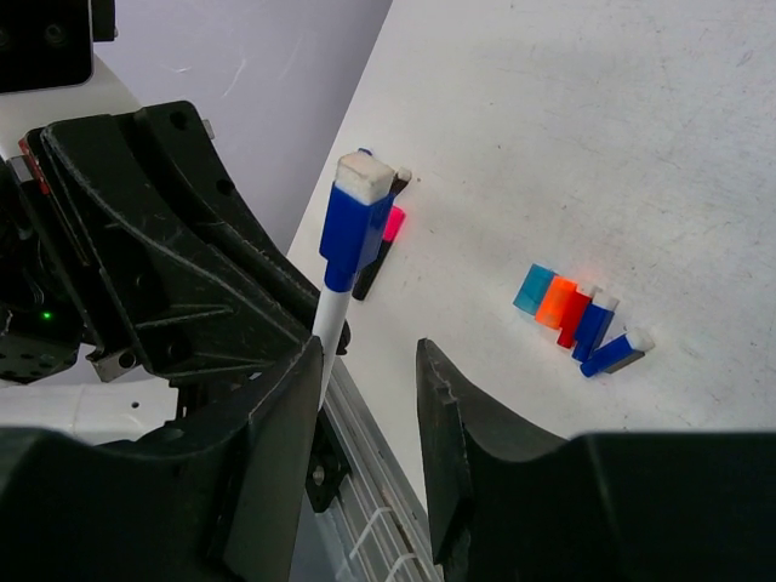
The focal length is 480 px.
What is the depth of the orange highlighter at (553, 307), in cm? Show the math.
Actual size ≈ 3.0 cm
Edges: (546, 325), (565, 279)
Apparent size = √((565 - 546)² + (325 - 279)²) = 50 px
Distance = focal length · actual size / apparent size = 480 · 3.0 / 50 = 28.8 cm
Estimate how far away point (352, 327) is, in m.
0.52
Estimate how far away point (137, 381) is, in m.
0.46
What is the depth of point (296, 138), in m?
0.70
